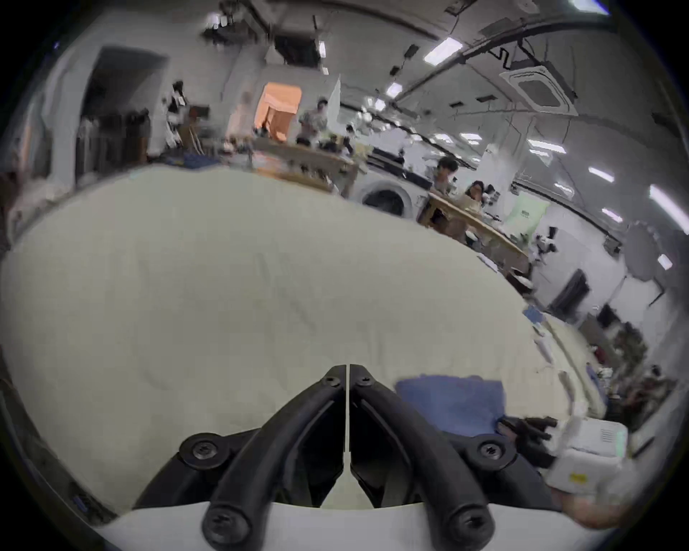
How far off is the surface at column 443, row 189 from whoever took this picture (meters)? 2.105 meters, roughly.
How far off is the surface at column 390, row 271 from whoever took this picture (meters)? 0.472 meters, roughly.
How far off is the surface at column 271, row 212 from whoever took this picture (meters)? 0.513 meters, roughly.
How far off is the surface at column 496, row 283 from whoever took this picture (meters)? 0.798 meters, roughly.
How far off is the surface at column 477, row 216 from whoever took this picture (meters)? 2.075 meters, roughly.
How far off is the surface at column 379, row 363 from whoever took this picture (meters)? 0.248 meters, roughly.
